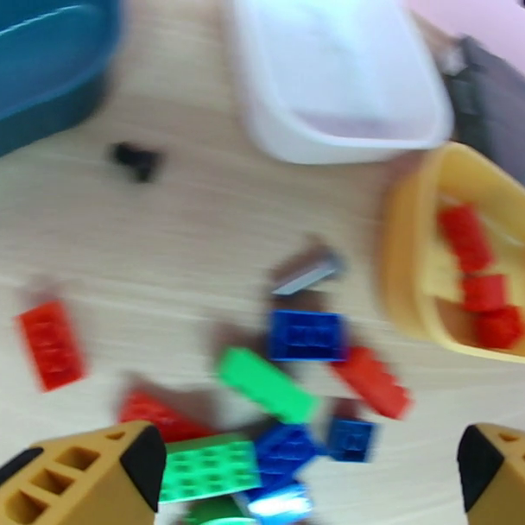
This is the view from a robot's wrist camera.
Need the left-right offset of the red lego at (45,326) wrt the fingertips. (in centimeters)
Left by 15.2 centimeters
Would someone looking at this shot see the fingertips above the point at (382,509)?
Yes
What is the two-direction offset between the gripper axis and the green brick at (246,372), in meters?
Left by 0.037 meters, then down by 0.061 meters
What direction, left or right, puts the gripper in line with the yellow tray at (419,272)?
Right
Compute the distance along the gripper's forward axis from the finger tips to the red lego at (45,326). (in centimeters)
7.2 centimeters
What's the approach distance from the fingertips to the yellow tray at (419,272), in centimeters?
14.1 centimeters
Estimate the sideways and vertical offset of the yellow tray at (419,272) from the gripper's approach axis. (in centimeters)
Right by 6.9 centimeters, then down by 2.1 centimeters
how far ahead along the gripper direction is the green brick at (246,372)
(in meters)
0.094 meters
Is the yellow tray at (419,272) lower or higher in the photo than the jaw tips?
Higher
